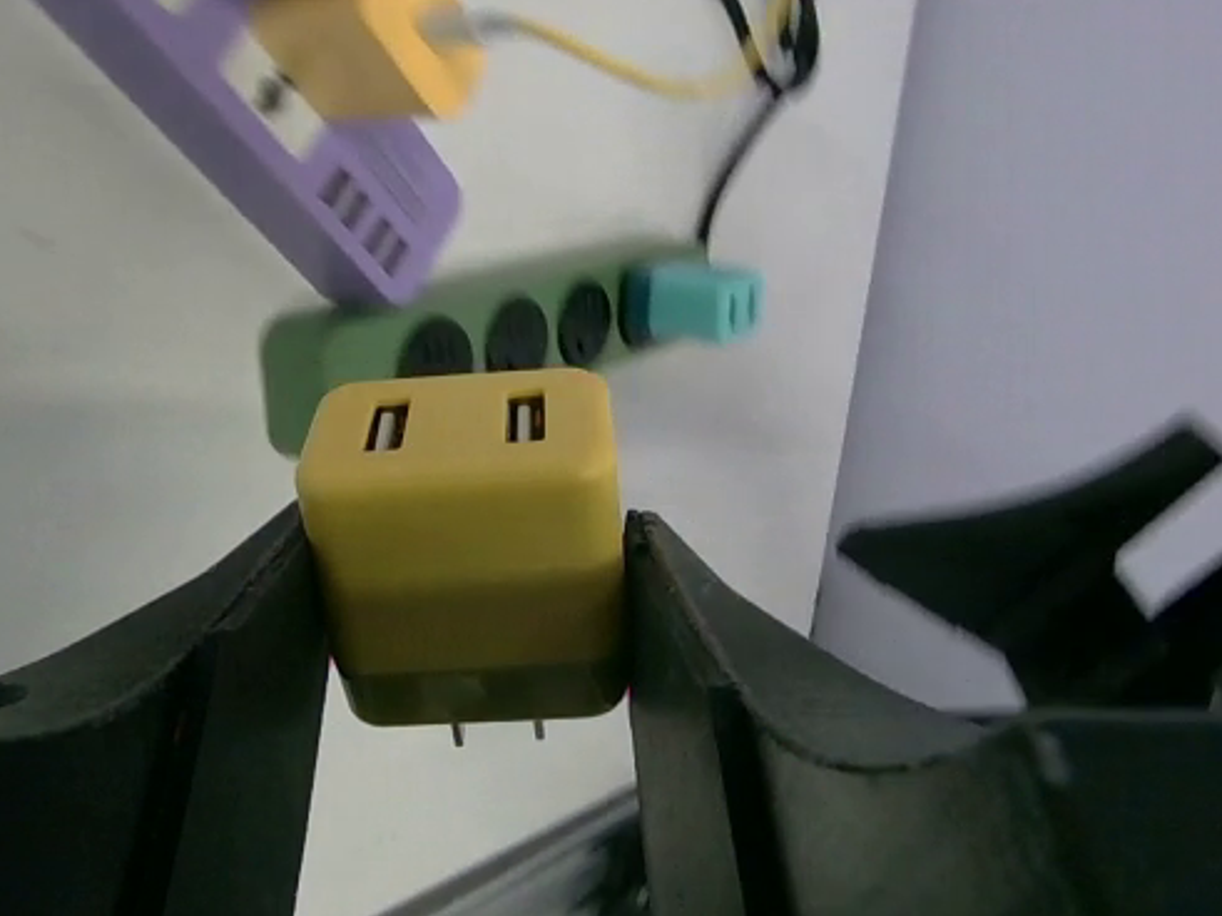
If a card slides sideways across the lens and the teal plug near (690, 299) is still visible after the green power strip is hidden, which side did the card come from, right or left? left
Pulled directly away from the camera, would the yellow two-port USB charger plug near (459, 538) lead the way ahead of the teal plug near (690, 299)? no
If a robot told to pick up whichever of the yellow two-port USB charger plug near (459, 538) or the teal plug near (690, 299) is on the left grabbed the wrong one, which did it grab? the teal plug
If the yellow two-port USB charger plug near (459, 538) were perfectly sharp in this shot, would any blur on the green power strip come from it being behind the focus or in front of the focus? behind the focus
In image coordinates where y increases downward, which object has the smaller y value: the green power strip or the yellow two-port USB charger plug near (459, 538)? the green power strip
